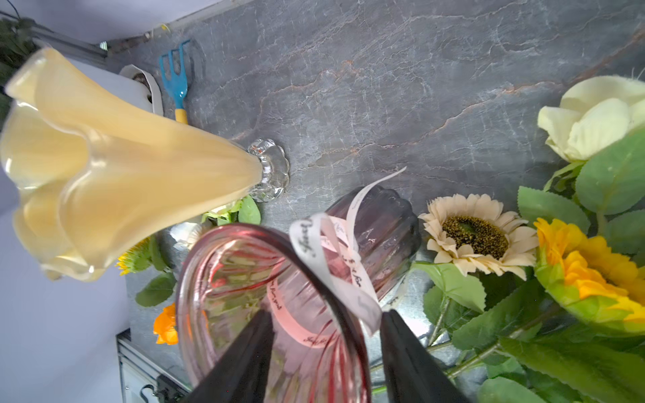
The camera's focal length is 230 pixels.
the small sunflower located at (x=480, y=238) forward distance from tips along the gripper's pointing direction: 10 centimetres.
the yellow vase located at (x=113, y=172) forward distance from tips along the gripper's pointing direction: 7 centimetres.
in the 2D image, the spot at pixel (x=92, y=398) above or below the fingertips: Below.
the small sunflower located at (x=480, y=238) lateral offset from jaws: Right by 13 centimetres.
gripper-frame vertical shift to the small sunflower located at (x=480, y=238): Down by 3 centimetres.
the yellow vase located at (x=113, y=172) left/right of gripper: Left.
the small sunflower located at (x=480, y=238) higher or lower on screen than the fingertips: Higher.
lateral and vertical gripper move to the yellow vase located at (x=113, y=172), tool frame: Left by 13 centimetres / up by 4 centimetres.
